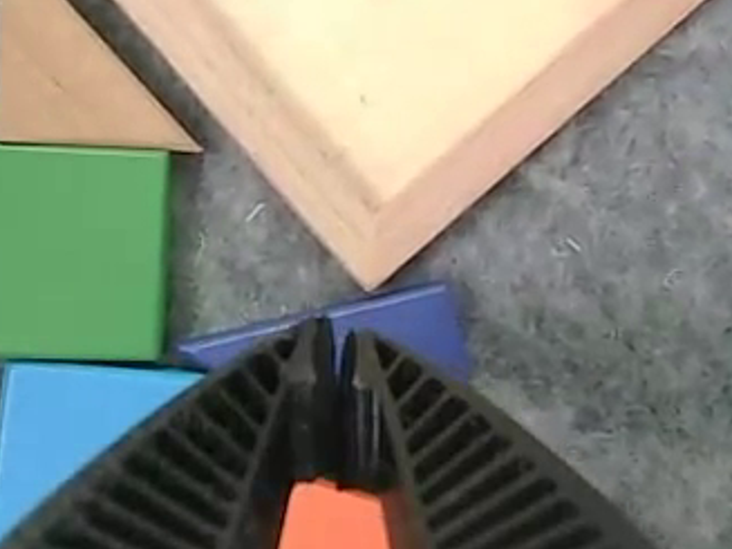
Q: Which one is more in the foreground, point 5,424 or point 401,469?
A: point 401,469
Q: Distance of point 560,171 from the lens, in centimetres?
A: 19.9cm
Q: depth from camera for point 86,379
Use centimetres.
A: 18.1cm
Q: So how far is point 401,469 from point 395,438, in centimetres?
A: 0.5cm
